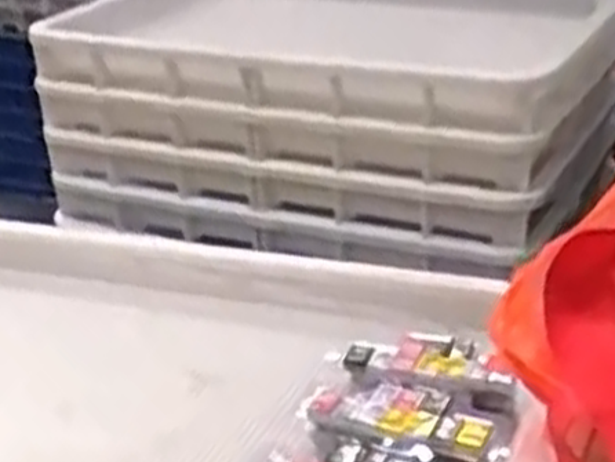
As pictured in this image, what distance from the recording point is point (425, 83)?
3.104ft

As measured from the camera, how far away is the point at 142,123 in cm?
113.1

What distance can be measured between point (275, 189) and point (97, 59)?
0.781ft

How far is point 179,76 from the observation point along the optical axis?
108.0cm

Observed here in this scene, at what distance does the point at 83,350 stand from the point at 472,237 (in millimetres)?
388

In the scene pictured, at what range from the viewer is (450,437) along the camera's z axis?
0.642 meters

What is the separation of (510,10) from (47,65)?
51.0 cm

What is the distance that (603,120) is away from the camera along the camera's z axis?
123.3 cm

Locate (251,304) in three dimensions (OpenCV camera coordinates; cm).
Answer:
(-4.7, 6.1, 86.6)

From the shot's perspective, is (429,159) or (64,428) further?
(429,159)

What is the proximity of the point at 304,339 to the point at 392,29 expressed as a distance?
0.487 m

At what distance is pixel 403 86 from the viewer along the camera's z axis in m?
0.965

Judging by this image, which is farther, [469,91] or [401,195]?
[401,195]

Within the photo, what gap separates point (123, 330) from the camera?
0.865 metres

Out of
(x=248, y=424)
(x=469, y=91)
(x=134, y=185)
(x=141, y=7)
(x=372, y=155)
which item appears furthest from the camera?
(x=141, y=7)

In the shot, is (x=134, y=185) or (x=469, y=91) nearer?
(x=469, y=91)

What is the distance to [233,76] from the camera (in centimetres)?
105.9

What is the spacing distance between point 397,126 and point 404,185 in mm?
63

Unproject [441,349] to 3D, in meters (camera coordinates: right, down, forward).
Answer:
(0.093, 0.082, 0.716)

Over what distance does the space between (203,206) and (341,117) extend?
0.693ft

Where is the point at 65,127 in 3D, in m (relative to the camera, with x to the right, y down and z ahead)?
(-0.277, -0.118, 1.186)

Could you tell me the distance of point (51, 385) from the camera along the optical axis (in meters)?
0.823

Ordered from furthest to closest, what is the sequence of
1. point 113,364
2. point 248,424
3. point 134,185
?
point 134,185 > point 113,364 > point 248,424
